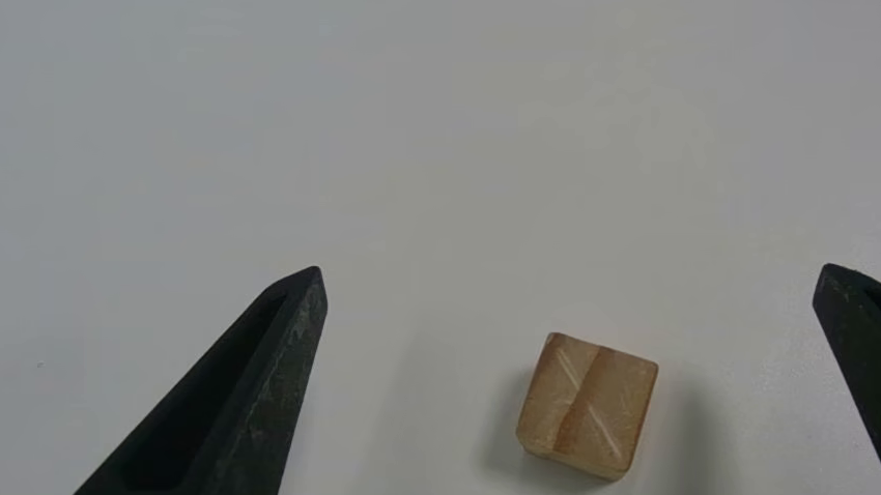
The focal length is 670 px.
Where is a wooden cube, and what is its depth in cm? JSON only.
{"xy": [589, 391], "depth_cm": 14.5}
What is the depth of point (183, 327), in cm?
19.1
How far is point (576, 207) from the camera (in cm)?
19.0
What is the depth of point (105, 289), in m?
0.20
